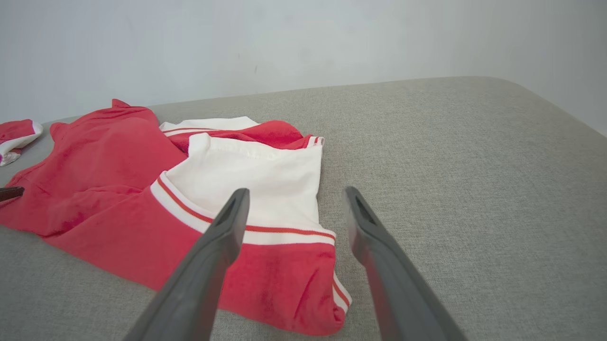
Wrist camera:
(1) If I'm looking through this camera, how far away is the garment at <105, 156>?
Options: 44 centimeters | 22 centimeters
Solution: 22 centimeters
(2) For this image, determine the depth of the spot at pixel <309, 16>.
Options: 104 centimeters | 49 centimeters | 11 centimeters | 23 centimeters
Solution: 49 centimeters
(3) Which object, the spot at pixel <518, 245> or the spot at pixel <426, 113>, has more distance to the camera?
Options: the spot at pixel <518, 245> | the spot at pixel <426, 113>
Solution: the spot at pixel <426, 113>
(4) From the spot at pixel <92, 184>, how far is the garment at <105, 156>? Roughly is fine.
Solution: 3 centimeters
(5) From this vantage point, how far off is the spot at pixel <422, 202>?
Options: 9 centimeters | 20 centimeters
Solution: 20 centimeters
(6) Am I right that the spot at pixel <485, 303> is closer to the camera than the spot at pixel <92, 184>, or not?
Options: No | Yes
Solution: Yes
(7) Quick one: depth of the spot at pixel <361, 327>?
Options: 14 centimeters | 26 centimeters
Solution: 14 centimeters
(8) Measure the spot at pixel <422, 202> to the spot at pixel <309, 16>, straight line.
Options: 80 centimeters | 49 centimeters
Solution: 49 centimeters
